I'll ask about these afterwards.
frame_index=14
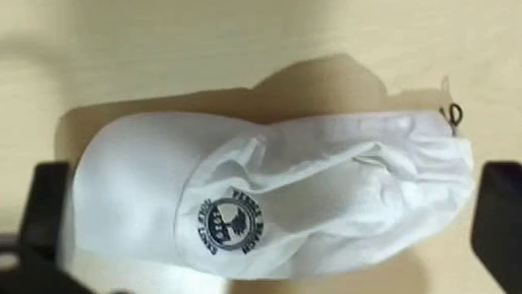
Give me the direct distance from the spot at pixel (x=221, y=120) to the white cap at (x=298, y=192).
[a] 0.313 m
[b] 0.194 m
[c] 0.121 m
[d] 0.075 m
[d]
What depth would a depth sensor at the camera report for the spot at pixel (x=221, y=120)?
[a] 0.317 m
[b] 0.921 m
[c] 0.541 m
[c]
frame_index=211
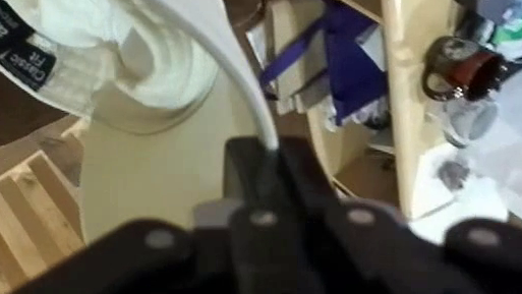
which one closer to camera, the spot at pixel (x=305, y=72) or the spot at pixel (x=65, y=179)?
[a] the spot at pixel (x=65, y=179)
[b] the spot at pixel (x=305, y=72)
[a]
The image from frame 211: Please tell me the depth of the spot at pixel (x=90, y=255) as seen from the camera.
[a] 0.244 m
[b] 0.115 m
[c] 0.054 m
[b]
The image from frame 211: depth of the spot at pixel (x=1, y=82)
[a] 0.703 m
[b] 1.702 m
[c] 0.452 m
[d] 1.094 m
[c]
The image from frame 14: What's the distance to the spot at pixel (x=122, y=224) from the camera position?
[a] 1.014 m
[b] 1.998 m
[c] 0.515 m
[c]
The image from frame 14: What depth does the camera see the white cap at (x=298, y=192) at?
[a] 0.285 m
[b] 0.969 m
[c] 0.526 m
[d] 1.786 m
[c]
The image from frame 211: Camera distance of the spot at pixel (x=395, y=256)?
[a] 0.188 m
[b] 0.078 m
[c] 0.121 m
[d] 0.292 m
[c]
